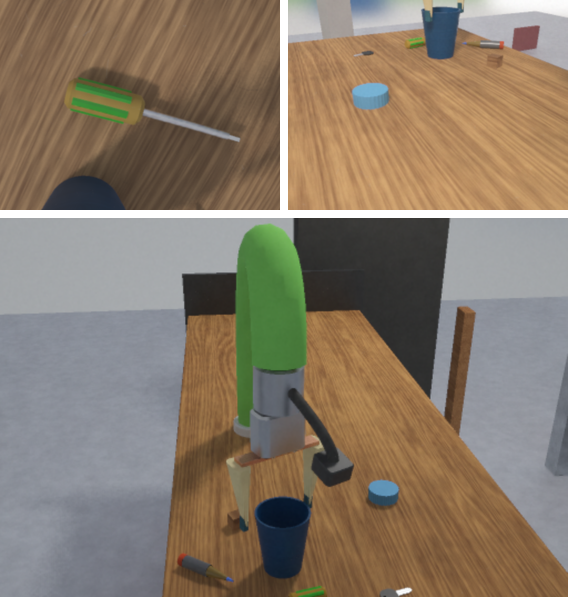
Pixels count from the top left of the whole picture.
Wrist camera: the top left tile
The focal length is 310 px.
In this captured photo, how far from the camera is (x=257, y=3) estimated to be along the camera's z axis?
0.728 ft

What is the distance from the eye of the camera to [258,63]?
0.23m

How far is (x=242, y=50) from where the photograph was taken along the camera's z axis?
8.85 inches

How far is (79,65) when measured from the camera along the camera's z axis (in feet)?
0.68

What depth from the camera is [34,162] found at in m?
0.21

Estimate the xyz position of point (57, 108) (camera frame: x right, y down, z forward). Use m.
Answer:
(-0.057, 0.003, 0.208)

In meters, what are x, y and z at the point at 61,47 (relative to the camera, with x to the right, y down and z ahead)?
(-0.052, -0.040, 0.203)

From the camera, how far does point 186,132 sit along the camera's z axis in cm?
22.6

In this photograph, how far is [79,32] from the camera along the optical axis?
0.20 metres

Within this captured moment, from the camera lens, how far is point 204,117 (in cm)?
22.7

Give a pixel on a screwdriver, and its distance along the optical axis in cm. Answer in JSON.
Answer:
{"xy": [124, 107], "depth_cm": 19.4}
